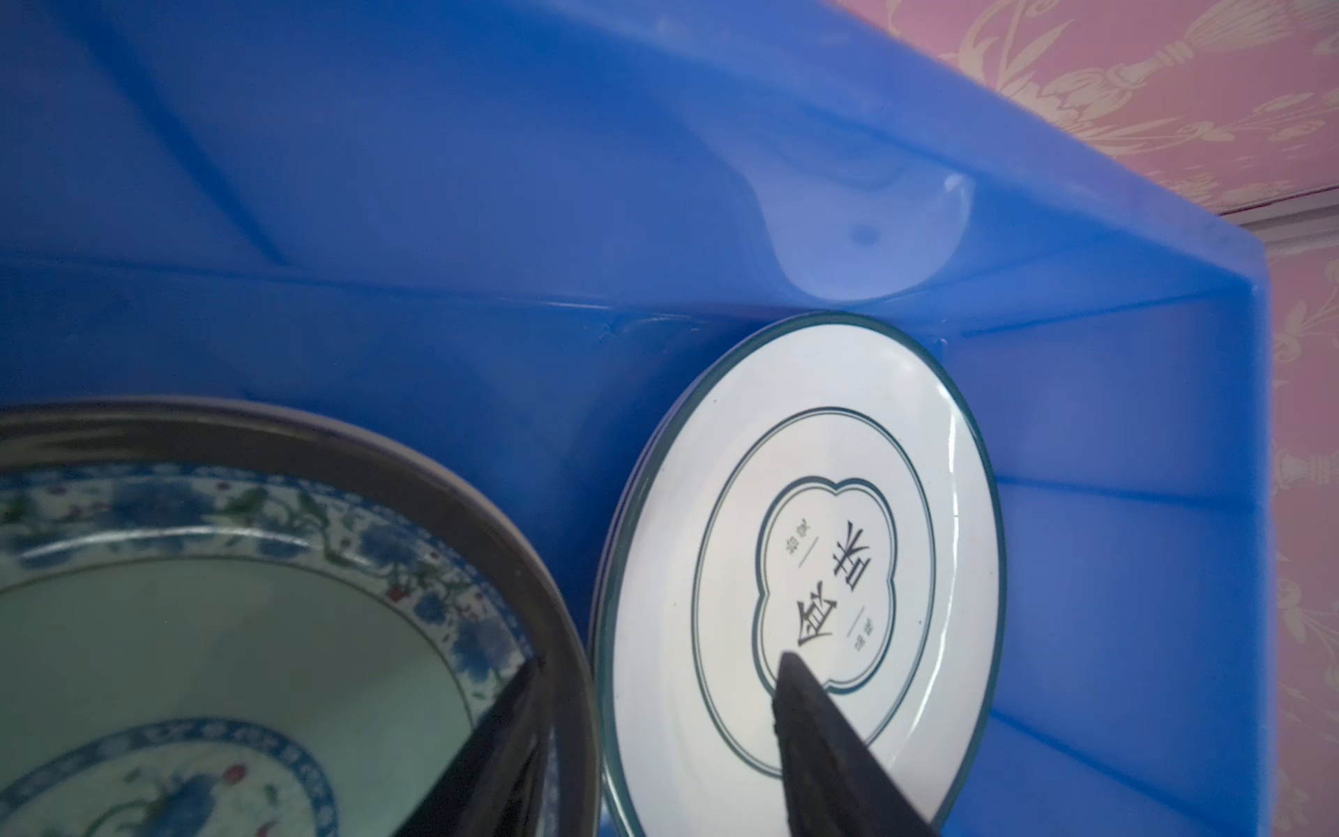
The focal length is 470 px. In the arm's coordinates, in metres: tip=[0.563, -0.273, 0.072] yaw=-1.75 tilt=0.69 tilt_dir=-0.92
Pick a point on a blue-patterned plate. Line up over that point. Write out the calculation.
Blue-patterned plate: pixel (217, 616)
Where the gripper would land: (620, 642)
Gap right in the picture ~ -0.074 m
Gap up in the picture ~ 0.017 m
Picture right, in the arm's axes = (cos(yaw), sin(yaw)) = (cos(-1.75), sin(-1.75)) = (-0.178, -0.984)
Picture up, in the arm's axes = (-sin(yaw), cos(yaw)) = (0.984, -0.178)
Move = gap right * picture right + gap up * picture up = -0.074 * (-0.178, -0.984) + 0.017 * (0.984, -0.178) = (0.030, 0.070) m
Goal = tip + move = (0.563, -0.273) + (0.030, 0.070) = (0.593, -0.203) m
Length of the move = sqrt(0.030**2 + 0.070**2) = 0.076 m
Lined up before moving (within 0.02 m)? 0.076 >= 0.02, so no
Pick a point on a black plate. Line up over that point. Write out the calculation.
Black plate: pixel (502, 529)
Where the gripper would land: (620, 642)
Gap right in the picture ~ -0.028 m
Gap up in the picture ~ 0.029 m
Picture right, in the arm's axes = (cos(yaw), sin(yaw)) = (cos(-1.75), sin(-1.75)) = (-0.178, -0.984)
Picture up, in the arm's axes = (-sin(yaw), cos(yaw)) = (0.984, -0.178)
Move = gap right * picture right + gap up * picture up = -0.028 * (-0.178, -0.984) + 0.029 * (0.984, -0.178) = (0.034, 0.022) m
Goal = tip + move = (0.563, -0.273) + (0.034, 0.022) = (0.597, -0.251) m
Length of the move = sqrt(0.034**2 + 0.022**2) = 0.040 m
Lined up before moving (within 0.02 m)? 0.040 >= 0.02, so no
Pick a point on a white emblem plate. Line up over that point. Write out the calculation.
White emblem plate: pixel (804, 448)
Where the gripper would land: (620, 642)
Gap right in the picture ~ 0.071 m
Gap up in the picture ~ 0.040 m
Picture right, in the arm's axes = (cos(yaw), sin(yaw)) = (cos(-1.75), sin(-1.75)) = (-0.178, -0.984)
Picture up, in the arm's axes = (-sin(yaw), cos(yaw)) = (0.984, -0.178)
Move = gap right * picture right + gap up * picture up = 0.071 * (-0.178, -0.984) + 0.040 * (0.984, -0.178) = (0.027, -0.077) m
Goal = tip + move = (0.563, -0.273) + (0.027, -0.077) = (0.590, -0.350) m
Length of the move = sqrt(0.027**2 + (-0.077)**2) = 0.082 m
Lined up before moving (within 0.02 m)? 0.082 >= 0.02, so no
